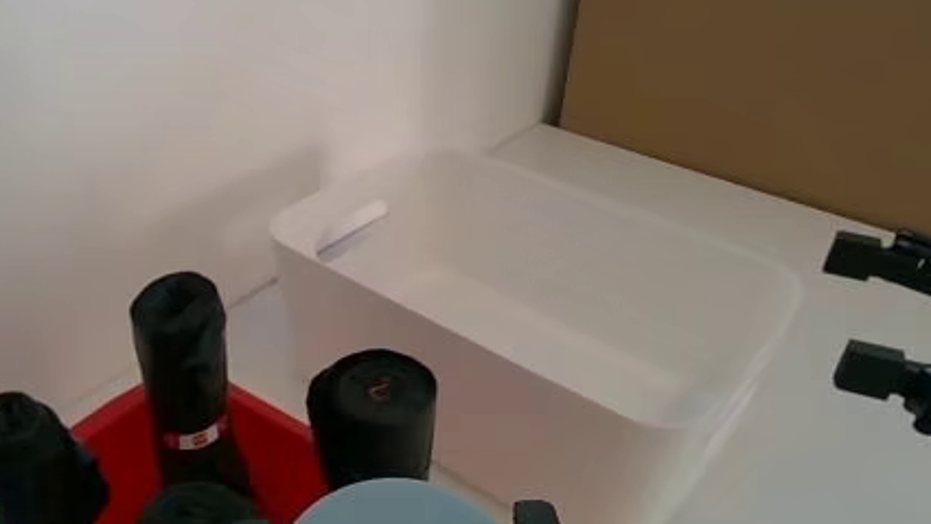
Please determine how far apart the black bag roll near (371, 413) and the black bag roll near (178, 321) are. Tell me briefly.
About 106 mm, straight-line.
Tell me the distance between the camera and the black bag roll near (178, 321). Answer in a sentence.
The camera is 396 mm from the black bag roll near (178, 321).
